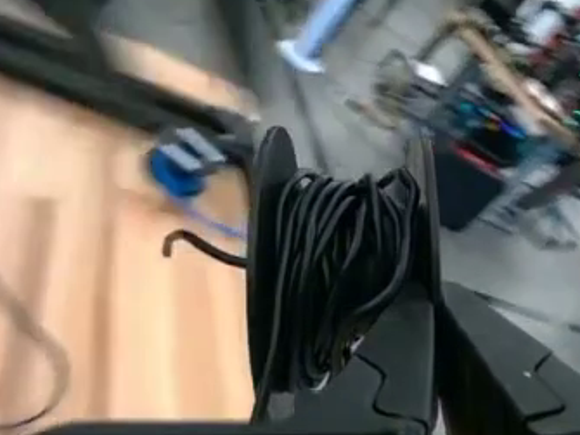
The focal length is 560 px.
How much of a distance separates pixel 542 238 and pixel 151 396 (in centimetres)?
385.5

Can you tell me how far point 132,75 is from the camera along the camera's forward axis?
2.131ft

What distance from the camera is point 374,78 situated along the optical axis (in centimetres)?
376.6

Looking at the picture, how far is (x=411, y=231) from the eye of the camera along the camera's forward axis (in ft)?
0.379

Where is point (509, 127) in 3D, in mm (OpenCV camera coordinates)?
(1263, -519, 3057)

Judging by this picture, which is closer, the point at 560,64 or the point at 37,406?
the point at 37,406

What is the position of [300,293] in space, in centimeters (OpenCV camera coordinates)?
(0.3, 1.7, 12.7)

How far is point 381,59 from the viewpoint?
3879 mm

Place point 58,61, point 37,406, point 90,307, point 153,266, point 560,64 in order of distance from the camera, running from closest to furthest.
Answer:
1. point 37,406
2. point 90,307
3. point 153,266
4. point 58,61
5. point 560,64

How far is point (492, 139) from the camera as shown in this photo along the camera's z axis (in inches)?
120.65

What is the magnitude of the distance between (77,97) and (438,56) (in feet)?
11.101

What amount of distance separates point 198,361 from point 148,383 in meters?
0.046

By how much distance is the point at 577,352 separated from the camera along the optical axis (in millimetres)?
2811

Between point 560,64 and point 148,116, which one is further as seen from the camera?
point 560,64

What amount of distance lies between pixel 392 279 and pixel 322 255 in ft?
0.055

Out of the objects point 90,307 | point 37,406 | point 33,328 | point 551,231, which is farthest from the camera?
point 551,231

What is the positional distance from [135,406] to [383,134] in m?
3.080

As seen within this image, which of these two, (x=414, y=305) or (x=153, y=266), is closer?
(x=414, y=305)

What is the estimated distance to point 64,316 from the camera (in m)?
0.411

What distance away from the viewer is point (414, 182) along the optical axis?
120 mm

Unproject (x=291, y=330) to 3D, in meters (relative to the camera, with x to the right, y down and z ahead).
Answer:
(0.001, 0.025, 0.128)

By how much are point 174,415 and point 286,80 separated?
2777mm

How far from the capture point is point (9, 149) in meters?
0.488
